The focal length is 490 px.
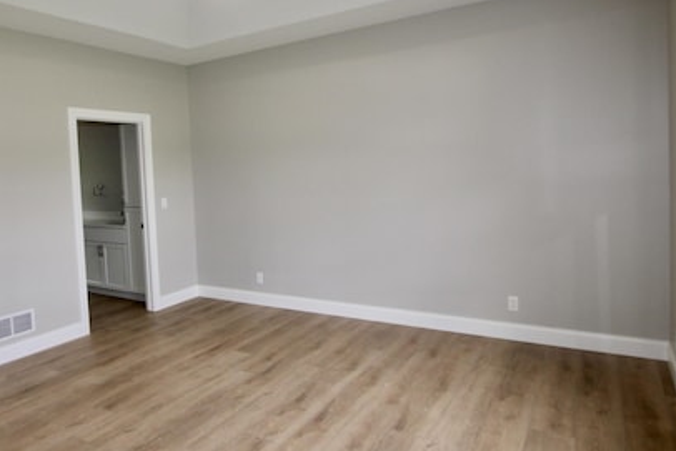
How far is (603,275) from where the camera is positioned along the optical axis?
3923 millimetres

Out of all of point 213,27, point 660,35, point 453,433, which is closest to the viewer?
point 453,433

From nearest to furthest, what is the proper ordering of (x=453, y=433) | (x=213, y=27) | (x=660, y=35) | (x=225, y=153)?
(x=453, y=433) → (x=660, y=35) → (x=213, y=27) → (x=225, y=153)

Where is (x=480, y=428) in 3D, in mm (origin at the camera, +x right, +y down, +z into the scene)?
(765, 1127, 2918)

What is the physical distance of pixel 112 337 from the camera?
432cm

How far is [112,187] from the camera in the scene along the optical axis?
5982 mm

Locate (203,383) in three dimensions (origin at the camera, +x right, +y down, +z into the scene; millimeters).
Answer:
(-965, 1124, 3408)

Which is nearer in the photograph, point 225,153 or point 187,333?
point 187,333

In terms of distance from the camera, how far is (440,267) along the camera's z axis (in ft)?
14.6

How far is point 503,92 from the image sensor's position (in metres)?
4.08

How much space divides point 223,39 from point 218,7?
290 millimetres

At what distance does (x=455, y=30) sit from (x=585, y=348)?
2.68 m

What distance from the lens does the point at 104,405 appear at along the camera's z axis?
3057 mm

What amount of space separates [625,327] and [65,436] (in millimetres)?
3858

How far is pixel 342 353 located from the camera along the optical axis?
157 inches

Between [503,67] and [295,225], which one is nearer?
[503,67]

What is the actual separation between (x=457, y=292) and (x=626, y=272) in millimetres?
1201

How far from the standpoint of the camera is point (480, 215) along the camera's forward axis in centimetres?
426

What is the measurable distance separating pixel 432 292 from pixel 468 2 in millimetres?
2427

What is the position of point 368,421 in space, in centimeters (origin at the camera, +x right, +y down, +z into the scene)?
(16, 114, 296)

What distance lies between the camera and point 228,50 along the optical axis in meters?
4.87

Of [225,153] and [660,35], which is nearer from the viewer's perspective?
[660,35]

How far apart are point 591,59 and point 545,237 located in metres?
1.34
